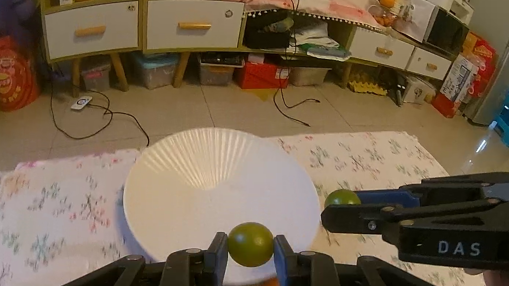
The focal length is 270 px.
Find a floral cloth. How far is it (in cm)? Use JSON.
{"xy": [59, 223], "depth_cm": 25.7}
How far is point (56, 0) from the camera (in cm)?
64.4
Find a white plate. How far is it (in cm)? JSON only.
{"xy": [198, 183], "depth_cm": 33.3}
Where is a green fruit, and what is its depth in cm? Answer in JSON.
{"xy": [251, 246], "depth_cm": 14.5}
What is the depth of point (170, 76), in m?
1.07
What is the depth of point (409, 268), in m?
0.30
